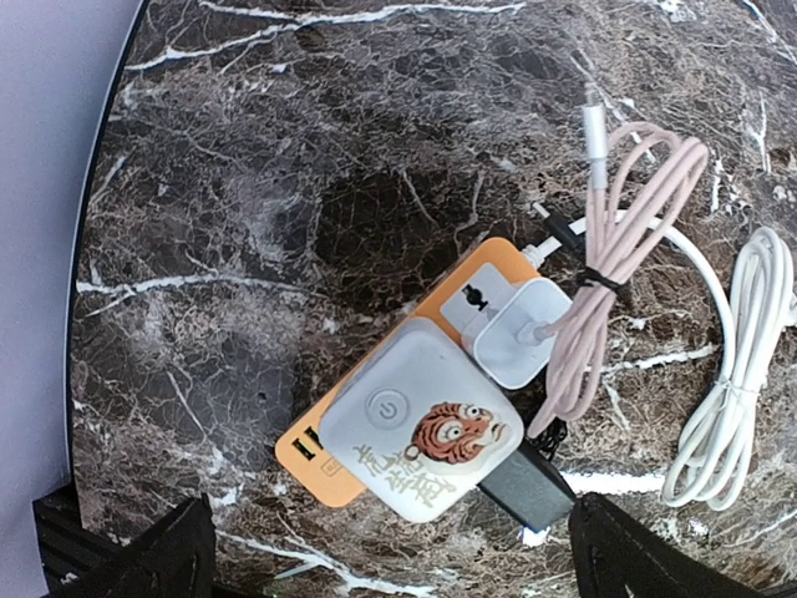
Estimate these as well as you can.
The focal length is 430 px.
fingertips—the orange socket strip distance, in cm?
12.2 cm
